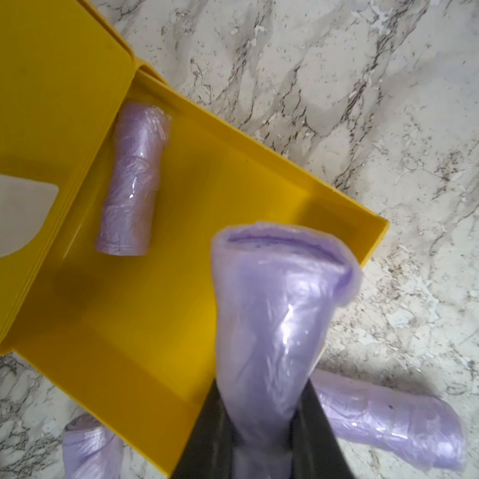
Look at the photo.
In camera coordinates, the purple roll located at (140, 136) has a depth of 0.208 metres.
